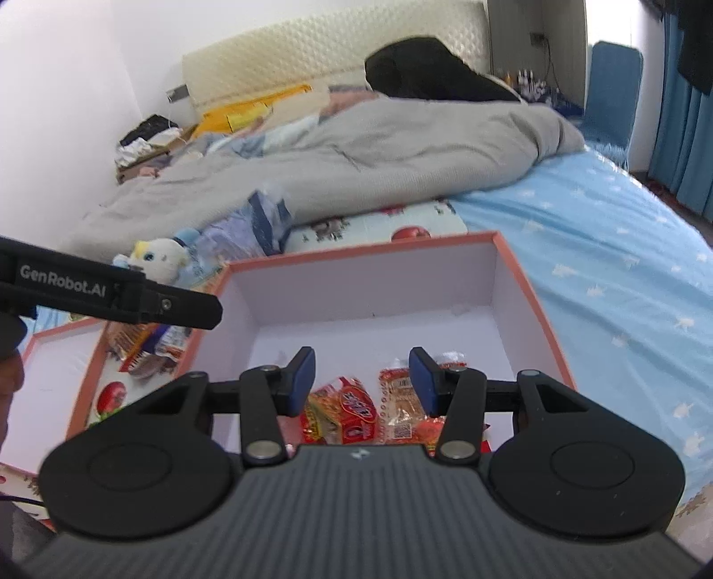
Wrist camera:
(1) The spot at pixel (565,123) and the spot at pixel (176,122): which one is nearer to the camera?
Options: the spot at pixel (176,122) | the spot at pixel (565,123)
Solution: the spot at pixel (565,123)
(2) The spot at pixel (165,502) and the spot at pixel (508,120): which one is nearer to the camera?
Options: the spot at pixel (508,120) | the spot at pixel (165,502)
Solution: the spot at pixel (165,502)
(3) The spot at pixel (231,66) and the spot at pixel (298,96): which one is nearer to the camera?
Options: the spot at pixel (231,66) | the spot at pixel (298,96)
Solution: the spot at pixel (298,96)
